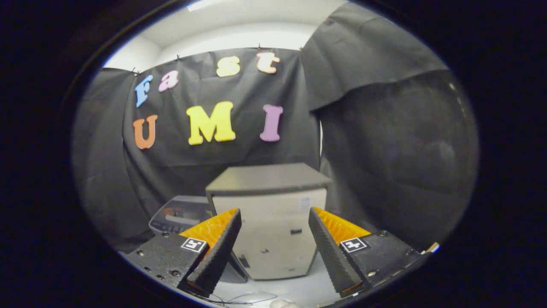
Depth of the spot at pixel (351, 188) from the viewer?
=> Roughly 0.657 metres from the viewpoint.
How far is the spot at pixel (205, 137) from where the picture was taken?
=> 0.750 metres.
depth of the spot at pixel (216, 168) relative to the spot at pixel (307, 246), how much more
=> I'd say 0.535 metres.
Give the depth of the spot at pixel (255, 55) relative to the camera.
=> 0.731 metres from the camera.
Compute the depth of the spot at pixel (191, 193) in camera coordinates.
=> Depth: 0.771 metres.
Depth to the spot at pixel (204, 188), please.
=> Maybe 0.794 metres.
